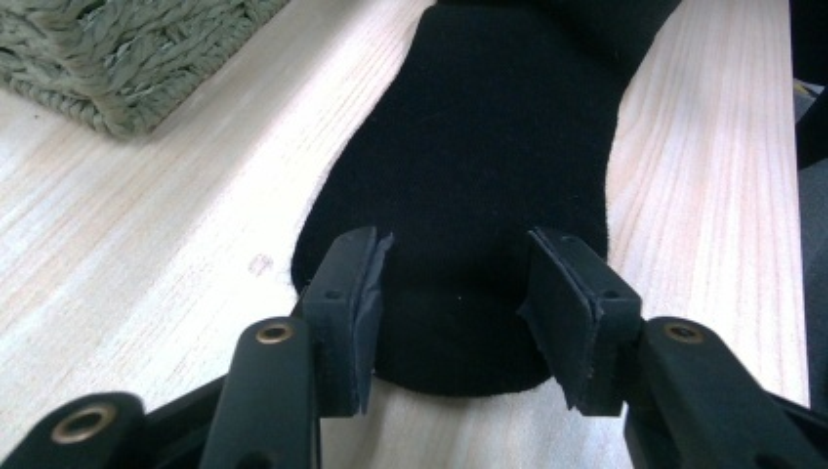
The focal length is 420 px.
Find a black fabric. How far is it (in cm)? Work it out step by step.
Location: (473, 161)
Edges: (371, 115), (604, 224)
Size in pixels = sqrt((604 - 371)**2 + (224 - 115)**2) = 257 px
True size ~ 7.9 cm
Distance from the camera = focal length * true size / size in pixels = 420 * 7.9 / 257 = 12.9 cm
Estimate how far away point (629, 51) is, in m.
0.167
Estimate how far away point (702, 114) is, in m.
0.166
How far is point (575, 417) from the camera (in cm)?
10.4
